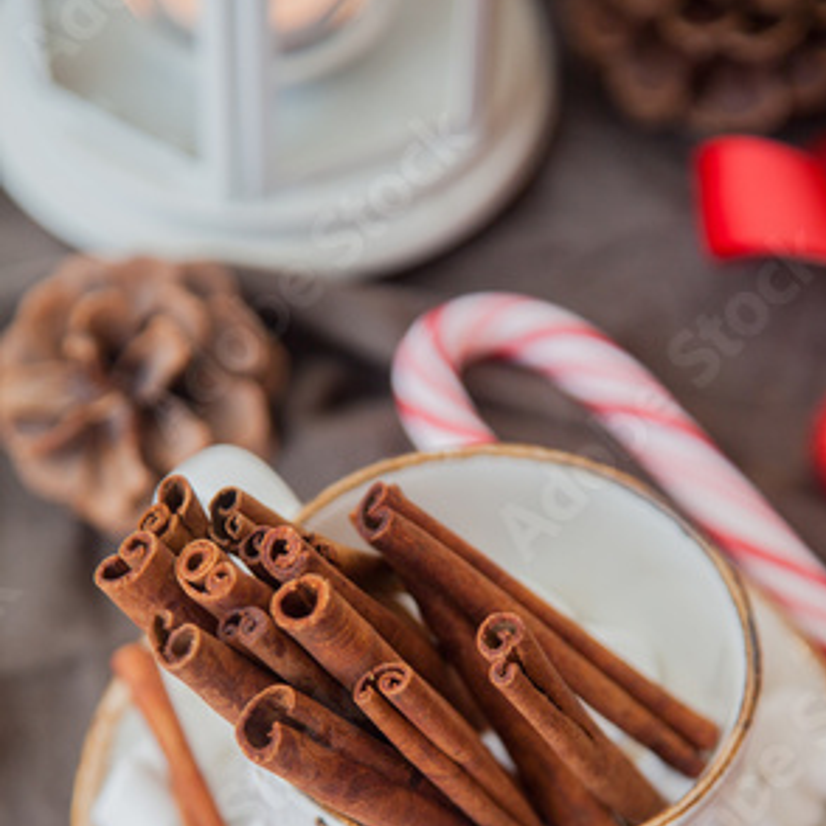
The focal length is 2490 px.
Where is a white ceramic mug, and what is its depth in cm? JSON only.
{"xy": [630, 613], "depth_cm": 48.1}
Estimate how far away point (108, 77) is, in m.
0.556
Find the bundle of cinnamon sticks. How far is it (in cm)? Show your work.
Location: (400, 672)
Endpoints: (119, 549), (664, 802)
Size in the image = √((664 − 119)² + (802 − 549)²) = 601 px
Physical size ≈ 10.0 cm
Distance = focal length × physical size / size in the image = 2490 × 10.0 / 601 = 41.4 cm
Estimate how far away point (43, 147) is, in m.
0.574
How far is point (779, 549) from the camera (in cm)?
51.8
